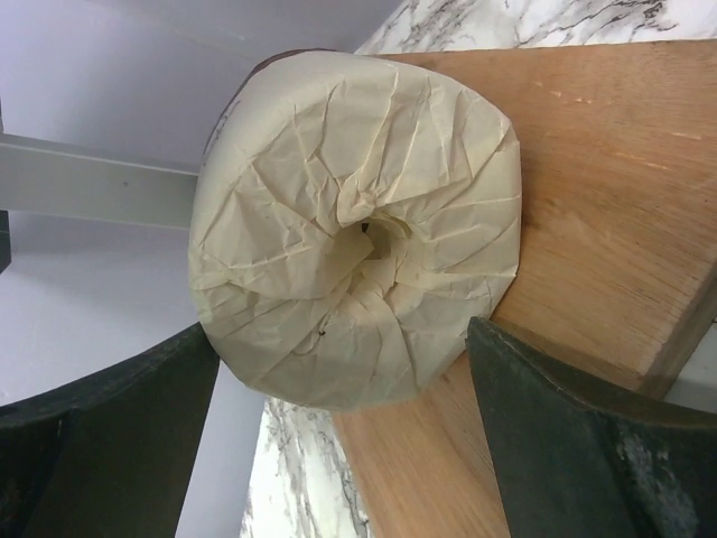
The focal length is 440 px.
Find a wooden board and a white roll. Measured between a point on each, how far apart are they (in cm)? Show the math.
Wooden board: at (613, 291), depth ≈ 12.0 cm
White roll: at (356, 218), depth ≈ 12.8 cm
Offset in the image plane ≈ 7.4 cm
Depth offset = 12.8 − 12.0 = 0.8 cm
Straight-line distance = √(offset in the image plane² + depth offset²) = √(7.4² + 0.8²) = 7.4 cm
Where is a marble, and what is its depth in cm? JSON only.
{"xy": [303, 490], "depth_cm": 34.0}
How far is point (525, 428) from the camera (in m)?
0.098
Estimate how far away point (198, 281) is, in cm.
12.3
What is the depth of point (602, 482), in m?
0.067
